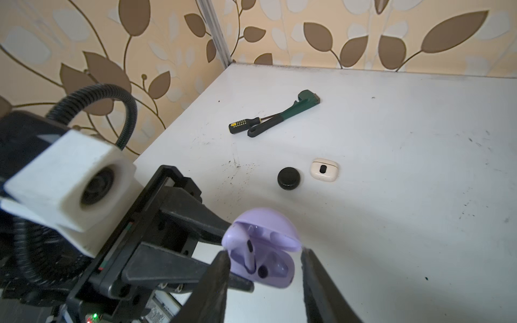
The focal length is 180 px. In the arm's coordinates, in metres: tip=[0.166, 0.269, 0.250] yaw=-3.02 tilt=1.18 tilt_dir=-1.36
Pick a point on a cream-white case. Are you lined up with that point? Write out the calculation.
Cream-white case: pixel (323, 170)
Where the gripper would land if lowered straight down: (273, 271)
Error right in the picture ≈ 0.077 m
Error up in the picture ≈ 0.195 m
Picture right, in the arm's axes = (cos(yaw), sin(yaw)) = (cos(-3.02), sin(-3.02)) = (-0.993, -0.121)
Picture up, in the arm's axes = (-sin(yaw), cos(yaw)) = (0.121, -0.993)
Move = error right * picture right + error up * picture up = 0.077 * (-0.993, -0.121) + 0.195 * (0.121, -0.993) = (-0.053, -0.203) m
New position = tip + move = (0.166, 0.269) + (-0.053, -0.203) = (0.113, 0.066) m
Length of the move = sqrt((-0.053)^2 + (-0.203)^2) = 0.210 m
Lined up (within 0.02 m)? 0.210 >= 0.02, so no
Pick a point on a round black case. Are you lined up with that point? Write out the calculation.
Round black case: pixel (289, 178)
Where the gripper would land if lowered straight down: (273, 271)
Error right in the picture ≈ 0.007 m
Error up in the picture ≈ 0.192 m
Picture right, in the arm's axes = (cos(yaw), sin(yaw)) = (cos(-3.02), sin(-3.02)) = (-0.993, -0.121)
Picture up, in the arm's axes = (-sin(yaw), cos(yaw)) = (0.121, -0.993)
Move = error right * picture right + error up * picture up = 0.007 * (-0.993, -0.121) + 0.192 * (0.121, -0.993) = (0.016, -0.192) m
New position = tip + move = (0.166, 0.269) + (0.016, -0.192) = (0.182, 0.077) m
Length of the move = sqrt(0.016^2 + (-0.192)^2) = 0.193 m
Lined up (within 0.02 m)? 0.193 >= 0.02, so no
